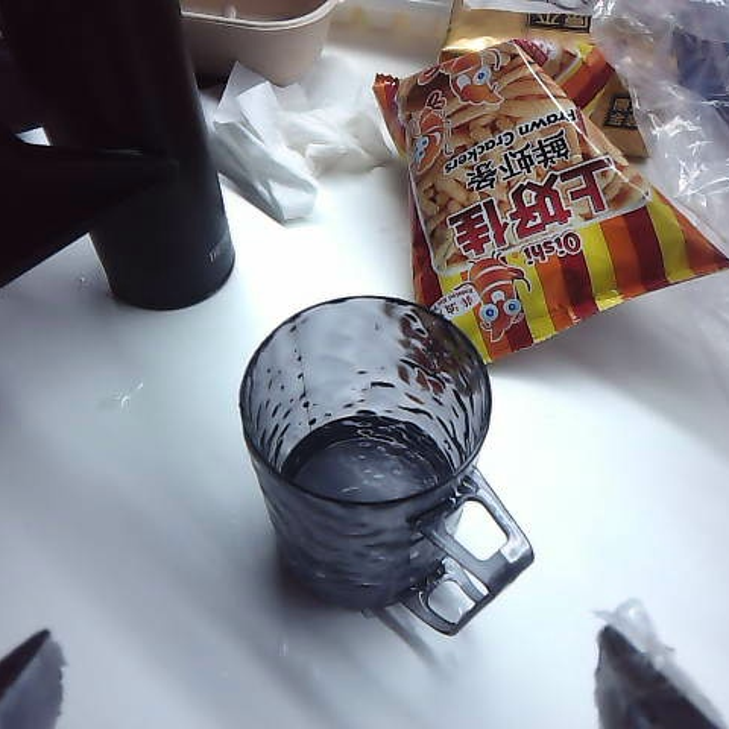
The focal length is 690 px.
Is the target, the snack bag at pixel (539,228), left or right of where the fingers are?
The snack bag at pixel (539,228)? right.
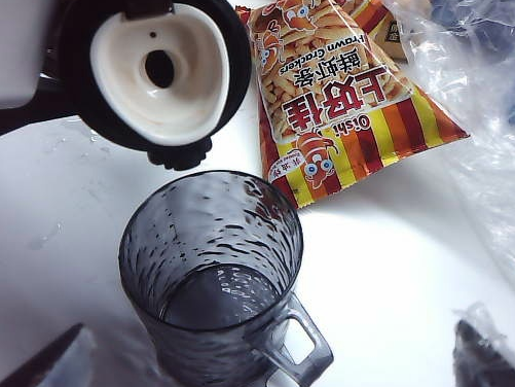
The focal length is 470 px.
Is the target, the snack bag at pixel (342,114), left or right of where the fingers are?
The snack bag at pixel (342,114)? right.
